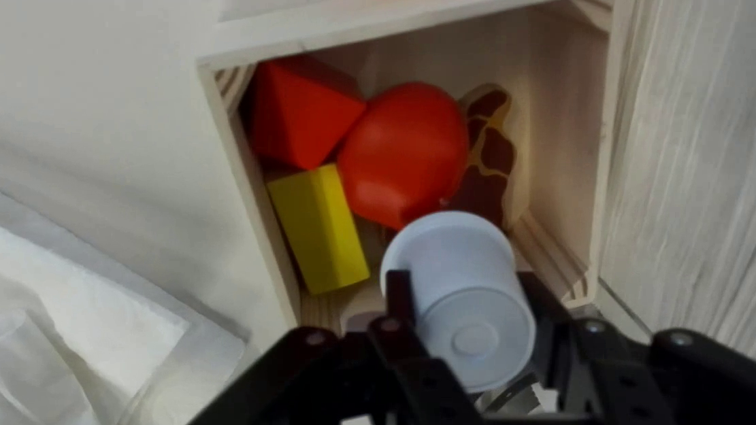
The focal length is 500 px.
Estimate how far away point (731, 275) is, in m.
0.161
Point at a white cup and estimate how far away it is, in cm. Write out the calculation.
Location: (450, 247)
Opposite edges: (412, 223), (524, 367)
Apparent size = √((524 - 412)² + (367 - 223)²) = 182 px
True size ≈ 5.9 cm
Distance from the camera = focal length · true size / apparent size = 500 · 5.9 / 182 = 16.2 cm
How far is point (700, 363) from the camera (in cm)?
11.0
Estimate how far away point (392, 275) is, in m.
0.159
